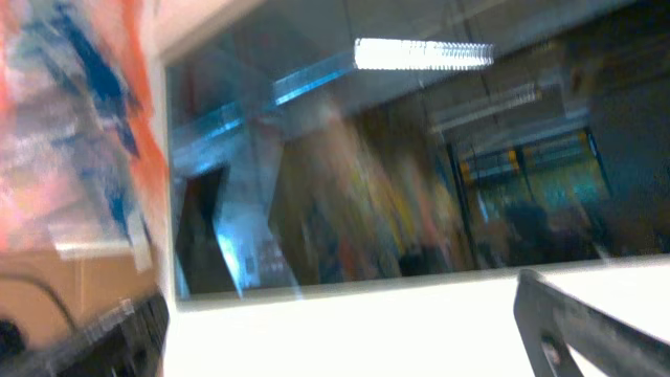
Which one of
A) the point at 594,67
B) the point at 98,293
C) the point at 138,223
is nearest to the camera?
the point at 594,67

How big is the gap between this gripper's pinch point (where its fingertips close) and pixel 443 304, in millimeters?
639

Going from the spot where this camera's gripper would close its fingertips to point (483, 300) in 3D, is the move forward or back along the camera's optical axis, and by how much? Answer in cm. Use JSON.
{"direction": "forward", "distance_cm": 53.3}

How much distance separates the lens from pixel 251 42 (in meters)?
1.010

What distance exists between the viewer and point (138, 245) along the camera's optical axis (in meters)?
1.051

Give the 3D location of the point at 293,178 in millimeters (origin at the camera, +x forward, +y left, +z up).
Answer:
(1006, 113, 25)

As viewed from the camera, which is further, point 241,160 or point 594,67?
point 241,160

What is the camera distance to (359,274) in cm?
87.2

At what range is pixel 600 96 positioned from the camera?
2.302 feet

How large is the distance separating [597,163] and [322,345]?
2.282ft

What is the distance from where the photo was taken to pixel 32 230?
88.6cm

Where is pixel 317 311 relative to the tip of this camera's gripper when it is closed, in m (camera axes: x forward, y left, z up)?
(0.709, 0.033, -0.260)

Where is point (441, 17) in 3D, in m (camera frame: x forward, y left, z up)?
(0.823, -0.267, 0.414)

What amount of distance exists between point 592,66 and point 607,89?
0.059m

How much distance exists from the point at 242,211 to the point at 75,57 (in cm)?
70.3

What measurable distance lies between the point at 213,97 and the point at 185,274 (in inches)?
22.83

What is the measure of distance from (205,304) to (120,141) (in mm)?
581

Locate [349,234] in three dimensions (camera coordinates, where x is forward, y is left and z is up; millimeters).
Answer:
(910, -46, -125)

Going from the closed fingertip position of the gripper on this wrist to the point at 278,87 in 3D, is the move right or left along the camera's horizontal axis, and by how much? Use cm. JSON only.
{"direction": "left", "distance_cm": 15.5}

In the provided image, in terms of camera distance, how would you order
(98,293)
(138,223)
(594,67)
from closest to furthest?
(594,67) < (98,293) < (138,223)

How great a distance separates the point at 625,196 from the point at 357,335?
60.0 centimetres

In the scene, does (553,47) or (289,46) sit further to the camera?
(289,46)

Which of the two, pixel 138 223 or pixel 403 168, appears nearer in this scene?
pixel 403 168

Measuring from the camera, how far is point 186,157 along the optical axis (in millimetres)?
1157

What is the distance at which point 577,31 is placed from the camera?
0.724m

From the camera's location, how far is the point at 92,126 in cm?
103.9

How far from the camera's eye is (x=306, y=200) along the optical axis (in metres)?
0.981
